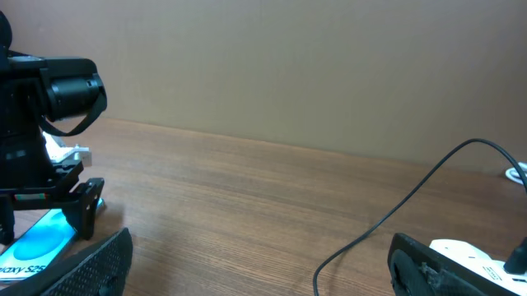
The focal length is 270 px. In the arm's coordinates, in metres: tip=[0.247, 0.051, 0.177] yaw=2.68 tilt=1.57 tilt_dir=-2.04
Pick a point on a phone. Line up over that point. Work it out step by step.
Phone: pixel (44, 242)
Where the gripper would land: below the picture
Error right in the picture ≈ -0.251 m
Error up in the picture ≈ 0.167 m
Picture right, in the arm's axes = (cos(yaw), sin(yaw)) = (cos(2.68), sin(2.68)) = (-0.895, 0.445)
Picture up, in the arm's axes = (-sin(yaw), cos(yaw)) = (-0.445, -0.895)
Move = error right * picture right + error up * picture up = -0.251 * (-0.895, 0.445) + 0.167 * (-0.445, -0.895) = (0.150, -0.261) m
New position = tip + move = (0.247, 0.051) + (0.150, -0.261) = (0.397, -0.210) m
Distance to move = sqrt(0.150^2 + (-0.261)^2) = 0.301 m
Lined up before moving (within 0.02 m)? 0.301 >= 0.02, so no
